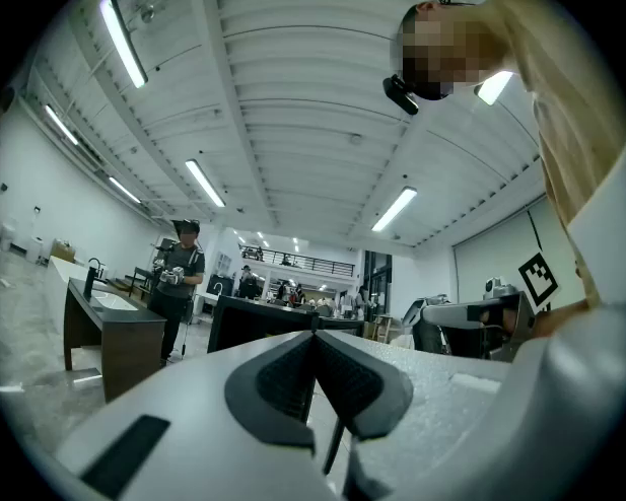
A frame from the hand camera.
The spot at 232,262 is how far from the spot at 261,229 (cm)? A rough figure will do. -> 136 cm
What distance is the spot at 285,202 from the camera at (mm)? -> 3019 mm
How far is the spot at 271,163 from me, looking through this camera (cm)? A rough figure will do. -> 213 cm
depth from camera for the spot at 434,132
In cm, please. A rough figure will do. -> 119 cm
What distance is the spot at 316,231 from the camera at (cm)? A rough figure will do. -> 388 cm
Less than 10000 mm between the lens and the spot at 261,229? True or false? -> True
